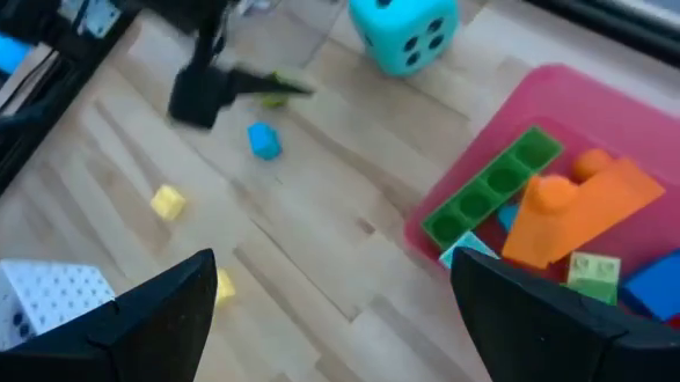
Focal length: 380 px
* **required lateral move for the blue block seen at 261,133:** Left.
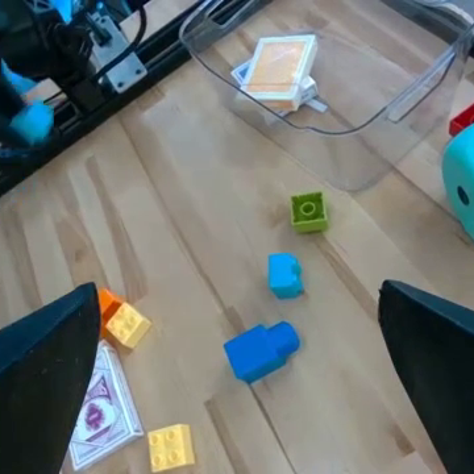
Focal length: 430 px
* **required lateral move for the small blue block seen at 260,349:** Right.
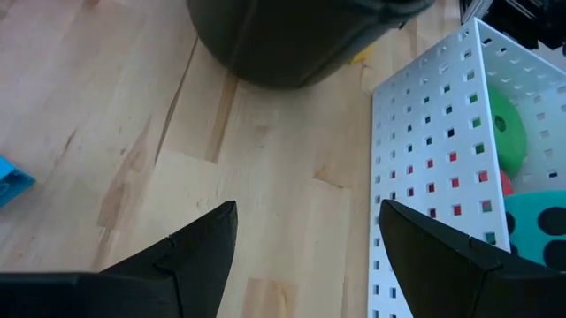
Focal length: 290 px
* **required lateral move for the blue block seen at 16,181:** Left.
